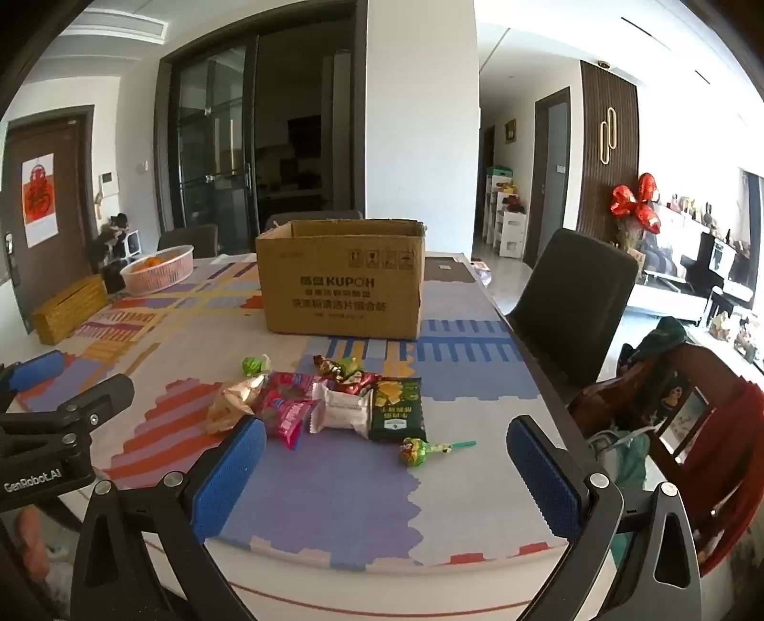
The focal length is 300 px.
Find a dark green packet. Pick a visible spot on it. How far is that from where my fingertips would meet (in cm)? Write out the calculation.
Where the fingertips would meet: pixel (388, 410), depth ~ 12.9 cm
Dark green packet: pixel (396, 401), depth ~ 29.1 cm
Ahead = object depth - fingertip depth = 29.1 - 12.9 = 16.2 cm
Right of the fingertips ~ 0.9 cm
Down from the fingertips ~ 3.7 cm
Straight-line distance = sqrt(ahead**2 + right**2 + down**2) = sqrt(16.2**2 + 0.9**2 + 3.7**2) = 16.6 cm
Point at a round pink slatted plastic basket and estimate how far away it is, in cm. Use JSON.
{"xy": [155, 279], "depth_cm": 61.0}
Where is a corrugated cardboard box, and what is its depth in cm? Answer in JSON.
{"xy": [330, 277], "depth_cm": 38.1}
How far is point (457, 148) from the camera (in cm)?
130.6
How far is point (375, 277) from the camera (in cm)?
37.6
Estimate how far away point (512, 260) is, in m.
3.467
